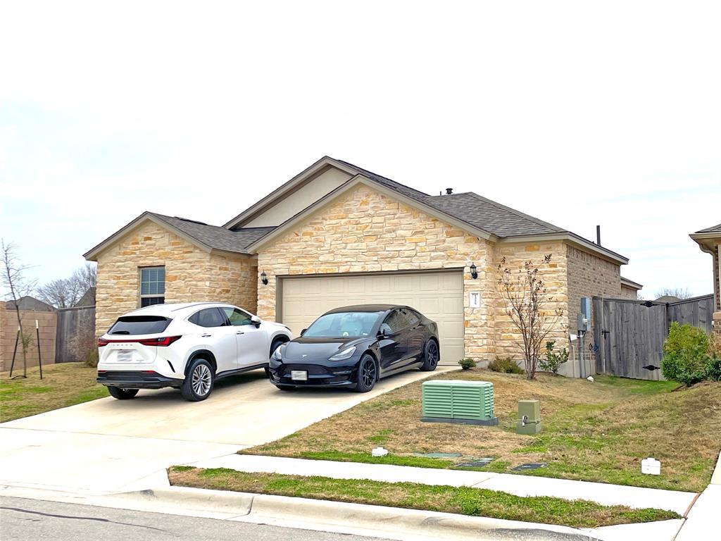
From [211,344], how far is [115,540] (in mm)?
7754

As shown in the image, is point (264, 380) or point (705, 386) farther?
point (264, 380)

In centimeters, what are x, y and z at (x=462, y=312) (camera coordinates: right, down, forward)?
(245, 100, 1755)

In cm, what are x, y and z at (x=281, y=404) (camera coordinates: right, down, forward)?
(-138, 233, 1279)

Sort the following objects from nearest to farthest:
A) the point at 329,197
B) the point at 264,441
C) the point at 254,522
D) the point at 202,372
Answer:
1. the point at 254,522
2. the point at 264,441
3. the point at 202,372
4. the point at 329,197

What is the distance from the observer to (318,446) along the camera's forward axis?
966 cm

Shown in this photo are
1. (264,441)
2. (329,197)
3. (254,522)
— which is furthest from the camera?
(329,197)

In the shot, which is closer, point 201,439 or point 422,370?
point 201,439

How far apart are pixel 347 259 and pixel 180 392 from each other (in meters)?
6.07

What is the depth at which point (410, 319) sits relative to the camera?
15.5m

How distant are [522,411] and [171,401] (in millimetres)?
6645

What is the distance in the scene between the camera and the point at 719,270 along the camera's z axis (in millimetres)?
16047

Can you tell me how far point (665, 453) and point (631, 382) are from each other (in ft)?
33.6

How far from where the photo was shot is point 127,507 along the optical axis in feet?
24.3

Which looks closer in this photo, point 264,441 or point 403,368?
point 264,441

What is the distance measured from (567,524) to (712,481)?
2.36m

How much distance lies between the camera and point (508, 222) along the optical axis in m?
18.5

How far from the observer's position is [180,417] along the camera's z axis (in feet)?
40.1

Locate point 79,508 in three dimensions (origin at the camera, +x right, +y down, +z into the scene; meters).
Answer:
(-2.80, 2.38, 7.34)

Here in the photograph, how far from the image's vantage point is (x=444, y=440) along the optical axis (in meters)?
9.89

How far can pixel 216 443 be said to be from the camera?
10438mm

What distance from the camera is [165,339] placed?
1277 centimetres

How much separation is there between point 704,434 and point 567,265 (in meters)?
8.55
